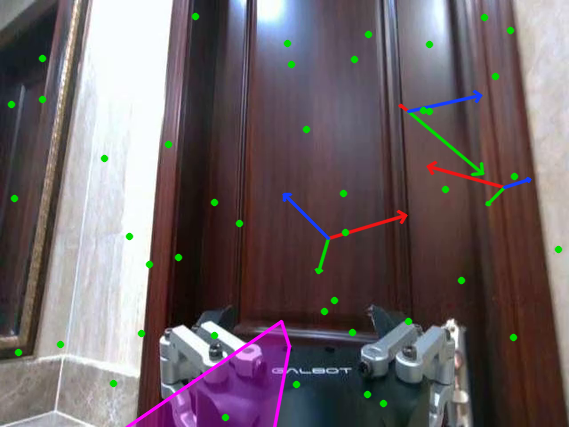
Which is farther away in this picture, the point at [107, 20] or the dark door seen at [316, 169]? Farther: the point at [107, 20]
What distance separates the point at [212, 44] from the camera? Depth: 0.948 m.
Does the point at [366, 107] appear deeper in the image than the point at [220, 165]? No.
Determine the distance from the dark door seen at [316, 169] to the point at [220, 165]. Around 0.312 m.
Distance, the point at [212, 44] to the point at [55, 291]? approx 0.772 m
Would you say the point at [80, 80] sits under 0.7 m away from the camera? No.
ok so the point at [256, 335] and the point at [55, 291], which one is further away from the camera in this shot The point at [55, 291] lies farther out.
